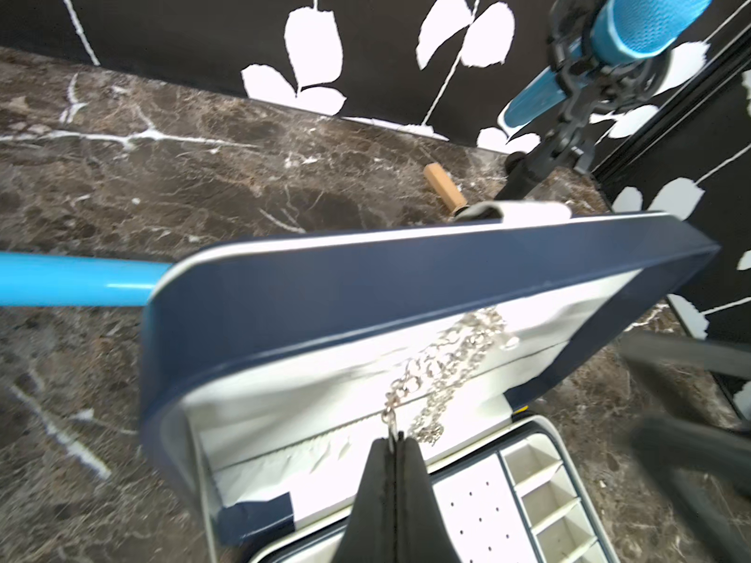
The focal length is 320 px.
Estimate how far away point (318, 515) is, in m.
0.170
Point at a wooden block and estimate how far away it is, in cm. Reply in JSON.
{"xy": [436, 177], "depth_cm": 45.0}
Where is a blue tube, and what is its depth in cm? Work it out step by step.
Position in the image: (80, 278)
Edge pixels: (61, 256), (61, 305)
Size in pixels = 305 - 256 = 49 px
Actual size ≈ 3.2 cm
Depth = focal length × actual size / size in pixels = 320 × 3.2 / 49 = 20.9 cm
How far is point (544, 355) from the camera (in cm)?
22.6
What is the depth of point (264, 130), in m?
0.388
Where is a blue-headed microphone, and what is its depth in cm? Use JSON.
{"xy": [636, 28], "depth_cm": 19.1}
